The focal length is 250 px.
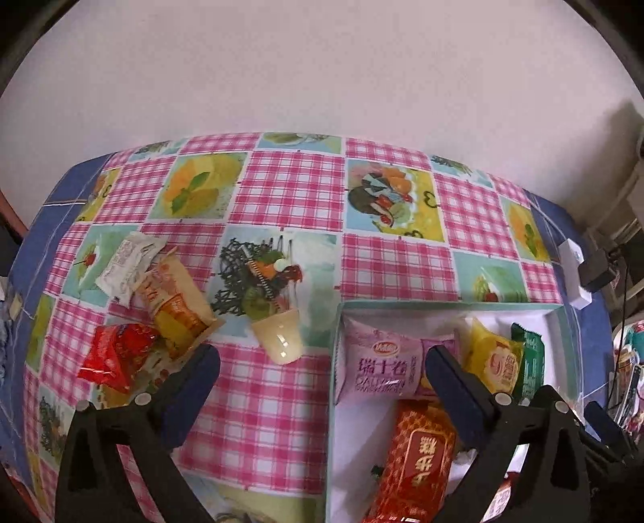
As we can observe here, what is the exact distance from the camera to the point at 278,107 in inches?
11.13

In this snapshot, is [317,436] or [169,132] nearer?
[317,436]

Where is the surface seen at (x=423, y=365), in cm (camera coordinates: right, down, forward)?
(7.1, 6.2, 15.4)

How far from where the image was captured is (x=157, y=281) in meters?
0.174

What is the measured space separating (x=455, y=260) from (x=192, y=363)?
258 millimetres

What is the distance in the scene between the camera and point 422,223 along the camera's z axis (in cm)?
25.9

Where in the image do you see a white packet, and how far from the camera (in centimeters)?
(129, 266), 19.7 centimeters

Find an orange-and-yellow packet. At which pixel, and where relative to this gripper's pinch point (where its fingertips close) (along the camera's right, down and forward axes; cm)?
(177,310), offset (-10.8, -0.9, 3.3)

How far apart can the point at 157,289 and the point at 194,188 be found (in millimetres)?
154

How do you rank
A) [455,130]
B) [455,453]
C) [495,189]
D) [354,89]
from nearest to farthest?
[455,453] → [354,89] → [455,130] → [495,189]

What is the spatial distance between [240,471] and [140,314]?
0.171 m

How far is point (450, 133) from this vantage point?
0.930ft

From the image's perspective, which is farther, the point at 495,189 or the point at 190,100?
the point at 495,189

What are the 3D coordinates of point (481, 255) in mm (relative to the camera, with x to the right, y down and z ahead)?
(191, -25, 248)

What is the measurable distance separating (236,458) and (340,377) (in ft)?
0.357

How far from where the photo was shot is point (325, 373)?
0.186 metres

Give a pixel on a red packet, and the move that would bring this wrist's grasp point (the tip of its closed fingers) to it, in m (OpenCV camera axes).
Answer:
(117,358), offset (-0.151, 0.026, -0.001)

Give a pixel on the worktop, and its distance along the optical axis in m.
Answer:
[262, 402], 0.171 m

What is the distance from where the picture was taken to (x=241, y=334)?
0.195 metres

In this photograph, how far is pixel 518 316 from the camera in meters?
0.207

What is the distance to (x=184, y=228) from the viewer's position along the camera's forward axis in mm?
241
